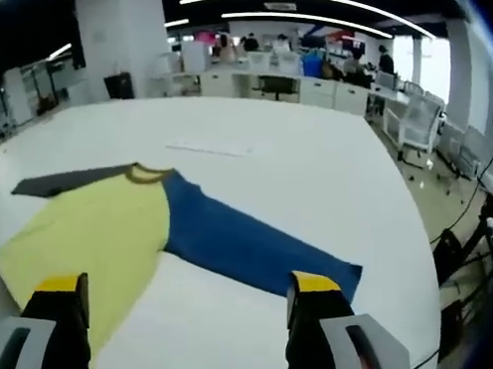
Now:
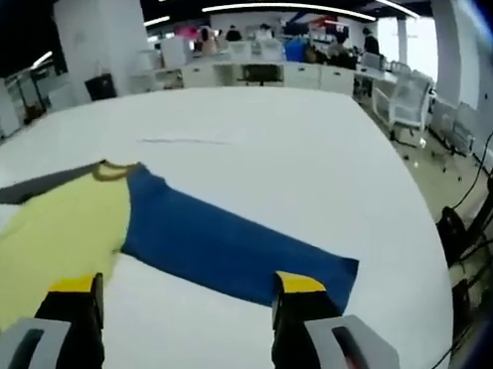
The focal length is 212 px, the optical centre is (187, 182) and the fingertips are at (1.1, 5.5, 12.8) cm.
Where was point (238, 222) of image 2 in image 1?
[263, 228]
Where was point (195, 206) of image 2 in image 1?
[228, 213]
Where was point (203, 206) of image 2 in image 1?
[235, 214]
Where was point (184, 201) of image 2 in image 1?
[219, 209]
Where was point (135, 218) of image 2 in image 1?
[175, 222]
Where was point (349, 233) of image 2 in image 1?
[354, 244]
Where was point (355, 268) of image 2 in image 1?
[359, 273]
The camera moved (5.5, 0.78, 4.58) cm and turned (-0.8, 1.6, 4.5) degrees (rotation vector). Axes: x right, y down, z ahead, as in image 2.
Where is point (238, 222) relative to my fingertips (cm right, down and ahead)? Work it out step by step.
Match in image 1: (263, 228)
Lens distortion: too large to triangulate
Depth: about 29.0 cm
Right of the camera: about 7.2 cm
Down from the camera: about 5.6 cm
From the fingertips = (right, down, depth) - fingertips = (7.2, 5.6, 29.0) - (1.1, 5.5, 12.8) = (6.1, 0.1, 16.2) cm
Would closing now pinch that exact spot? no
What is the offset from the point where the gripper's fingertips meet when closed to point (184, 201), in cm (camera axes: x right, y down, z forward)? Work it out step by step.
Match in image 1: (219, 209)
Lens distortion: small
Corrected for the turn = (219, 209) rotated by (0.8, -1.6, -4.5) degrees = (215, 204)
Shift in x = 215 - 184 = 31 px
Pixels from centre = 215 - 187 = 28 px
Depth = (focal length * move right - pixels from centre * move ahead) / shift = (212 * 5.5 - 28 * 4.58) / 31 = (1166 - 128.24) / 31 = 1037.76 / 31 = 33.5 cm
Right of the camera = (x - centre x) * depth / focal length = (184 - 187) * 33.5 / 212 = -0.5 cm
Down from the camera = (y - centre y) * depth / focal length = (201 - 182) * 33.5 / 212 = 3.0 cm
From the fingertips = (right, down, depth) - fingertips = (-0.5, 3.0, 33.5) - (1.1, 5.5, 12.8) = (-1.6, -2.5, 20.7) cm
Would closing now pinch that exact spot? no
